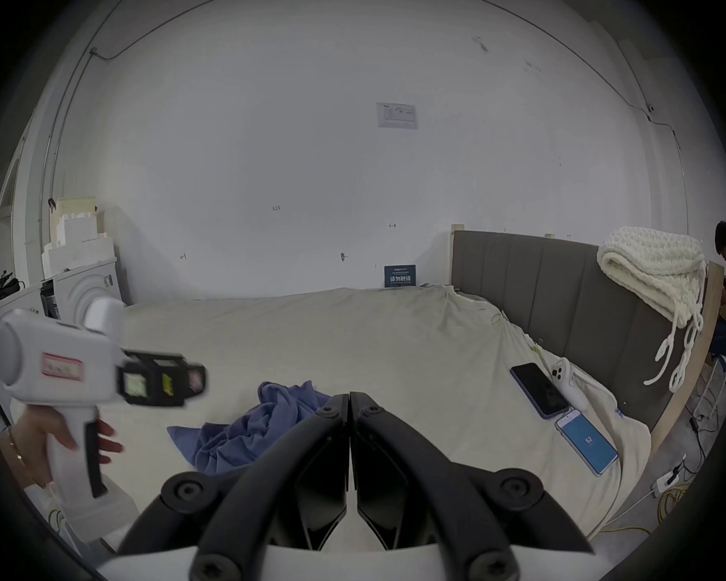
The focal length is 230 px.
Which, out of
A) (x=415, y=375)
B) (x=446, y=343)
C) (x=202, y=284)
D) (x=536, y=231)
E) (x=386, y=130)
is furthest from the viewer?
(x=536, y=231)

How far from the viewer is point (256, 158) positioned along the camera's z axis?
1018 mm

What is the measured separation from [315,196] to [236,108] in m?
0.76

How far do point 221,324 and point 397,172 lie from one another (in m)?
1.10

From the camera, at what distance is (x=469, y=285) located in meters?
0.96

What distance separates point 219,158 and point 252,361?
1157 millimetres

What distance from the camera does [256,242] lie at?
113.8 cm

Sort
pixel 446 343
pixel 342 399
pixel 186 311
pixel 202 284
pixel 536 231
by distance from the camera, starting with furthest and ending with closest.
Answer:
1. pixel 536 231
2. pixel 202 284
3. pixel 186 311
4. pixel 446 343
5. pixel 342 399

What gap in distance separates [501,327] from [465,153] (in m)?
1.03

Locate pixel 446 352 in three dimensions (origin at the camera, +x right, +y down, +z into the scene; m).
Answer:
(0.216, 0.157, 0.551)

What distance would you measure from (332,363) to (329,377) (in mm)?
55

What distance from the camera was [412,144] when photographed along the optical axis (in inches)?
42.24

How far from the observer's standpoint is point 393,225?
3.886 ft

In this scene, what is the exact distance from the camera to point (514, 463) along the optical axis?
0.770ft

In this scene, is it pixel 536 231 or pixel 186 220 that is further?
pixel 536 231

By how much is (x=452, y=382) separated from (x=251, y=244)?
45.08 inches

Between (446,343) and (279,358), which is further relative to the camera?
(446,343)

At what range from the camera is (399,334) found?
66.7cm

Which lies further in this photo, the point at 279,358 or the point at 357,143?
the point at 357,143

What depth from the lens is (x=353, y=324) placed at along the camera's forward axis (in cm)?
75.7

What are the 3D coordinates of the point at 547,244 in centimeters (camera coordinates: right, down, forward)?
(50.8, -12.9, 49.3)

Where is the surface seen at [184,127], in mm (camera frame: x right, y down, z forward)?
(-1088, -1022, 885)

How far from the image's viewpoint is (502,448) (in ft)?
0.88
